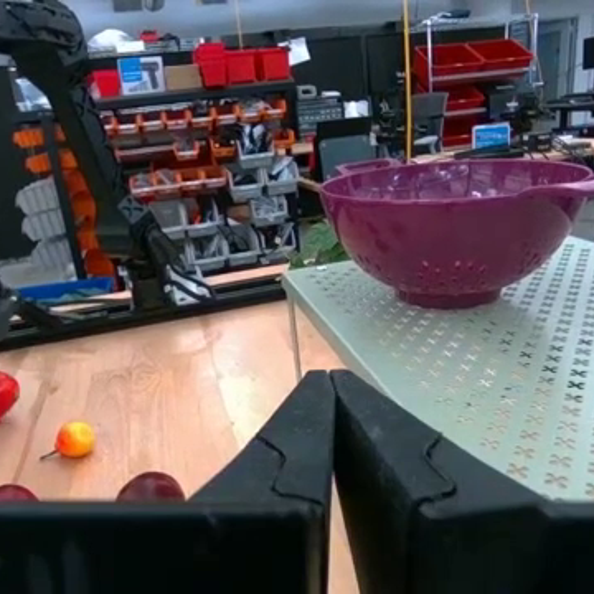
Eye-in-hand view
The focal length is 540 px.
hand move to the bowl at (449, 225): Right 7.2 centimeters, up 0.1 centimeters, forward 15.4 centimeters
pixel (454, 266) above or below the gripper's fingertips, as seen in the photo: Above
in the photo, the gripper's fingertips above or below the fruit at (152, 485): Above
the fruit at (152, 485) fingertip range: 28.8 centimeters
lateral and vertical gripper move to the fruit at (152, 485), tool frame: Left 9.4 centimeters, down 18.8 centimeters
